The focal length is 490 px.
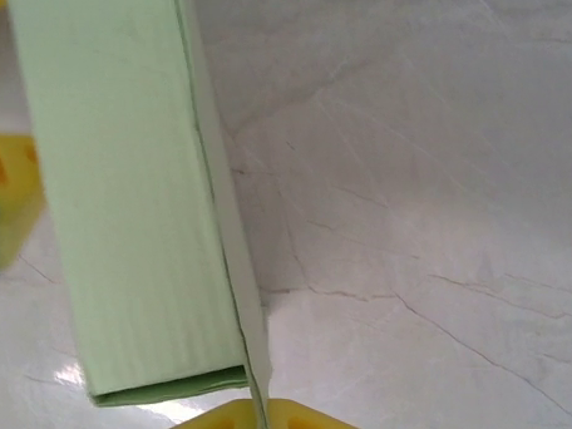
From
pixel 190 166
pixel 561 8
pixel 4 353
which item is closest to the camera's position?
pixel 190 166

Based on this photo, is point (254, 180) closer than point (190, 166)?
No

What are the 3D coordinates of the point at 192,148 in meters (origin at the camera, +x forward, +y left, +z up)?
(0.096, 0.018, 0.013)

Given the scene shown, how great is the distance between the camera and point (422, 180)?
0.659 feet

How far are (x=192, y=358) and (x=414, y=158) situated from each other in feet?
0.45

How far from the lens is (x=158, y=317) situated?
0.313 ft

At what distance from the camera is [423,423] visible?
19.9 centimetres

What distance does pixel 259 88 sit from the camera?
212mm

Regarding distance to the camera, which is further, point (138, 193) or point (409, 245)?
point (409, 245)

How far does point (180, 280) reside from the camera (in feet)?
0.31

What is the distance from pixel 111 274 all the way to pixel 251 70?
0.451 feet

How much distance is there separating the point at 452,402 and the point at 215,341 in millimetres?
141

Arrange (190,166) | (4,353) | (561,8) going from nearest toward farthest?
(190,166) → (561,8) → (4,353)

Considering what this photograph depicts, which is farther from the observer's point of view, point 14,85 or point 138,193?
point 14,85

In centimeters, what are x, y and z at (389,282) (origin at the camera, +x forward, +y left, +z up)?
(20.2, -4.2, -2.8)

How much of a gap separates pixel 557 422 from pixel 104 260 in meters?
0.18

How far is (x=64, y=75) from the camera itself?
102 mm

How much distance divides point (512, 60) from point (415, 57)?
0.04 m

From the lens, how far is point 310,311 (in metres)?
0.21

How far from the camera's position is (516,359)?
194mm

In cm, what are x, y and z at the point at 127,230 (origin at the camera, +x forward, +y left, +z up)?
(9.8, 3.2, -0.3)

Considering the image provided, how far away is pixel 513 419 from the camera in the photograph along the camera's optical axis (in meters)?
0.19

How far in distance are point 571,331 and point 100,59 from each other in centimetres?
18.9
